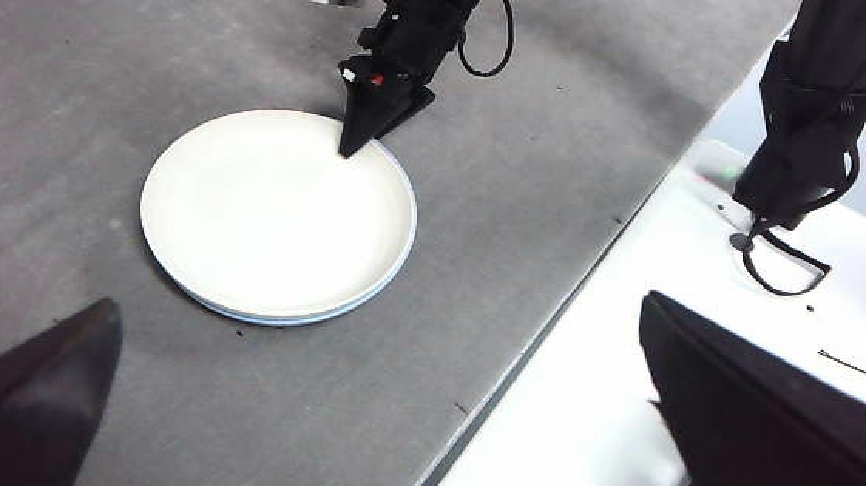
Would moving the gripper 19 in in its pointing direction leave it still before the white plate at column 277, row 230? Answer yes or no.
No.
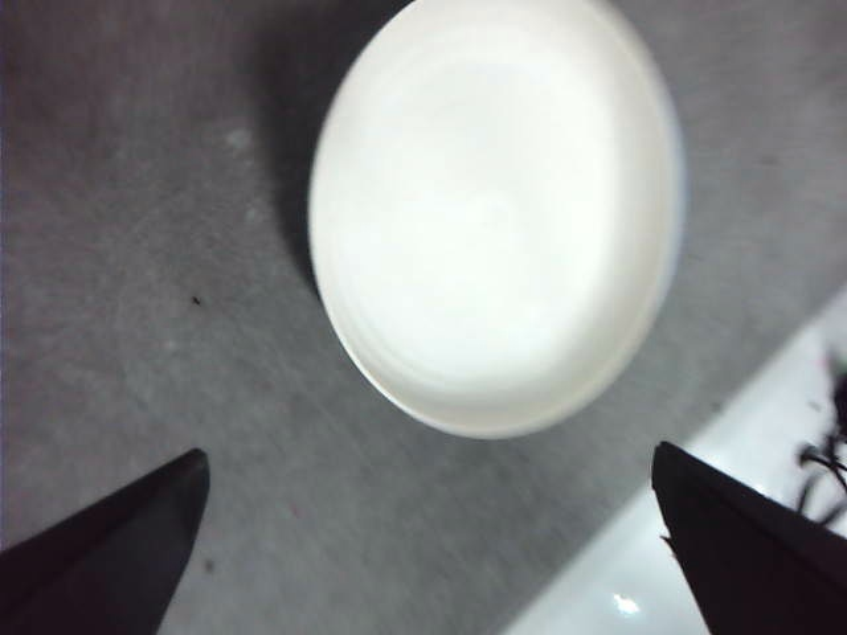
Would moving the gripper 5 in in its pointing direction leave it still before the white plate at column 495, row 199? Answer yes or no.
Yes.
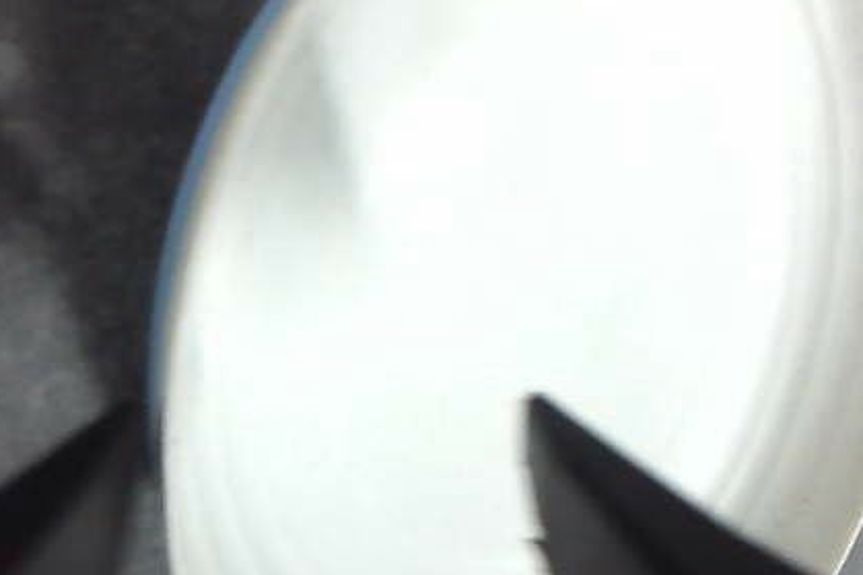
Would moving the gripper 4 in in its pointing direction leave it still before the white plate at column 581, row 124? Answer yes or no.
No.
